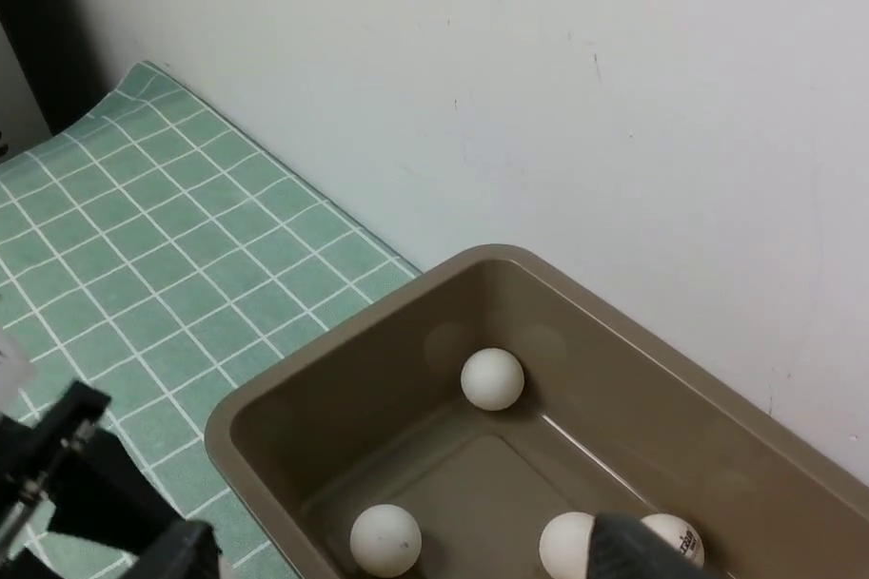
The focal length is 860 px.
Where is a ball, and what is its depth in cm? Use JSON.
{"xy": [385, 535], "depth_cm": 47.4}
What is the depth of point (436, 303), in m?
0.53
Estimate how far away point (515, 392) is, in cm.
54.8
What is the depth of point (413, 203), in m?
0.62
